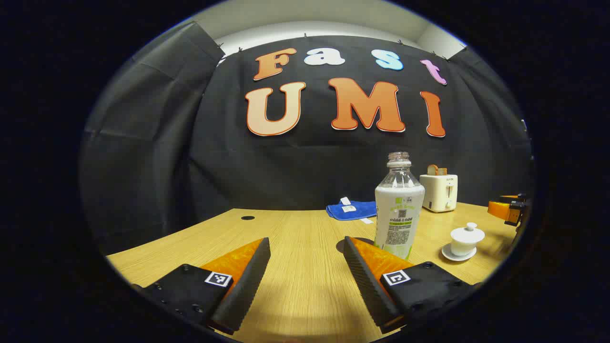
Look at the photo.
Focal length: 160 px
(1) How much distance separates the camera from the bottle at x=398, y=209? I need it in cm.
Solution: 12.5
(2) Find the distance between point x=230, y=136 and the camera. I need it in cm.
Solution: 68.9
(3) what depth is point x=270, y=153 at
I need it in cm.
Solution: 68.8
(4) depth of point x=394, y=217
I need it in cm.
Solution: 12.7
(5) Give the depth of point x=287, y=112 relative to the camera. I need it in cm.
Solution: 66.1
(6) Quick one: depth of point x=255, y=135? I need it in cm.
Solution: 68.6
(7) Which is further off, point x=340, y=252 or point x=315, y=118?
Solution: point x=315, y=118
